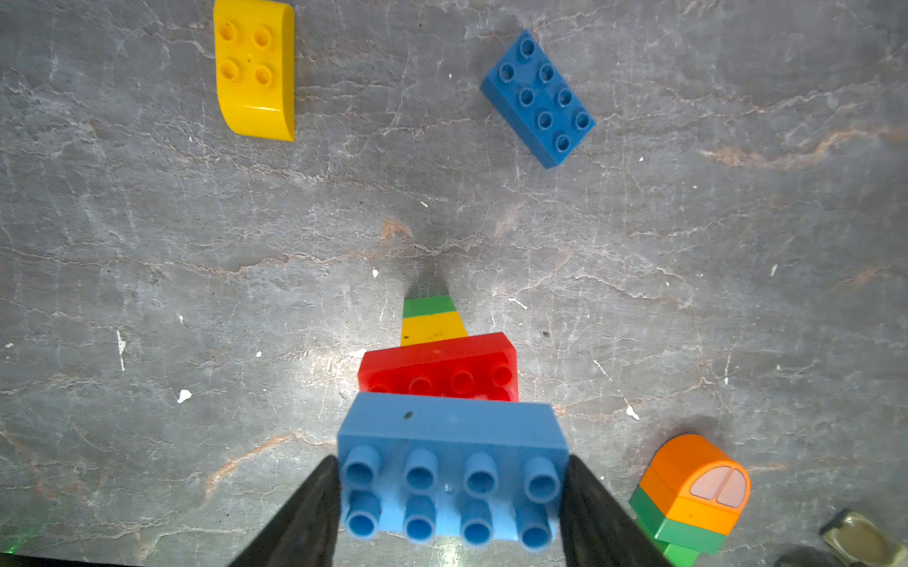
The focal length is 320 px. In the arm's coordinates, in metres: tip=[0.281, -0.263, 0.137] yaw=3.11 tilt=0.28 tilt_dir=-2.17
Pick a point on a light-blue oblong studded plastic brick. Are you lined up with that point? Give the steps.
Light-blue oblong studded plastic brick: pixel (449, 426)
Where the gripper would land: (450, 467)
Error right in the picture ≈ -0.001 m
Error up in the picture ≈ 0.015 m
Picture right, in the arm's axes = (cos(yaw), sin(yaw)) = (cos(3.11), sin(3.11)) = (-1.000, 0.032)
Picture up, in the arm's axes = (-sin(yaw), cos(yaw)) = (-0.032, -1.000)
Move = error right * picture right + error up * picture up = -0.001 * (-1.000, 0.032) + 0.015 * (-0.032, -1.000) = (0.001, -0.015) m
New position = tip + move = (0.281, -0.263) + (0.001, -0.015) = (0.282, -0.278) m
Distance to move = sqrt(0.001^2 + (-0.015)^2) = 0.015 m
Lined up (within 0.02 m)? 0.015 < 0.02, so yes
